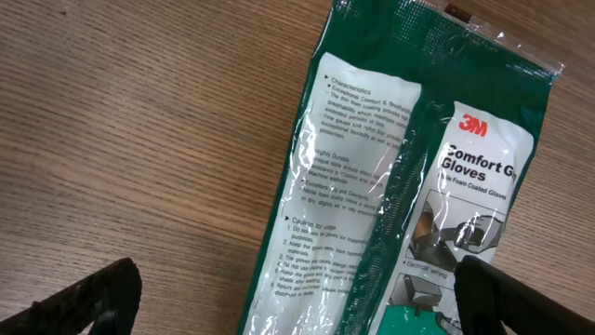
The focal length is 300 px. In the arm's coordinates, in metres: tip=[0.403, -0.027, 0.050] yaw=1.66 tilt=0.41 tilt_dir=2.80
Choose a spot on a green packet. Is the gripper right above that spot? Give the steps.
Green packet: at (426, 93)
Going straight down, the gripper lands at: (278, 231)
Offset right in the picture ≈ 0.074 m
Offset up in the picture ≈ 0.067 m
Picture right, in the arm's axes = (cos(yaw), sin(yaw)) = (cos(1.66), sin(1.66)) = (-0.089, 0.996)
Picture up, in the arm's axes = (-sin(yaw), cos(yaw)) = (-0.996, -0.089)
Move = offset right · picture right + offset up · picture up = 0.074 · (-0.089, 0.996) + 0.067 · (-0.996, -0.089) = (-0.073, 0.068) m
Goal = tip + move = (0.403, -0.027) + (-0.073, 0.068) = (0.330, 0.041) m
Length of the move = √((-0.073)² + 0.068²) = 0.100 m
Lined up (within 0.02 m)? 0.100 ≥ 0.02, so no
